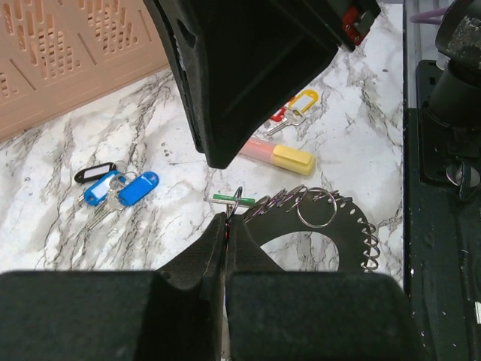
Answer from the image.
Prompt: How far does the arm still need to advance before the fingertips are even with the small blue key located at (146, 182)? No need to be exact.
Response: Looking down the gripper's axis, the fingertips are behind the small blue key located at (146, 182) by 13 centimetres.

Prompt: Should the end effector go left or right so it's aligned with the small blue key located at (146, 182)?
Response: Compared with the jaws, the small blue key located at (146, 182) is off to the left.

